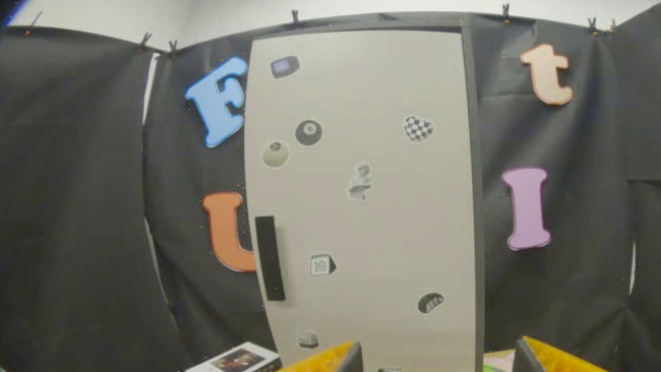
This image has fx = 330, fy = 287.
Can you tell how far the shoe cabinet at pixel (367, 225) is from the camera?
Its depth is about 53.9 centimeters.

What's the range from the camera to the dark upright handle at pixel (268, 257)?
It's roughly 56.4 centimeters from the lens.

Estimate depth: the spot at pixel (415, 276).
52.2 centimeters from the camera.

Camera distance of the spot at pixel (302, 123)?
Roughly 56.4 centimeters from the viewpoint.

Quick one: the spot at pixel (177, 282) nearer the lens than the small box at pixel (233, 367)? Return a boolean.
False

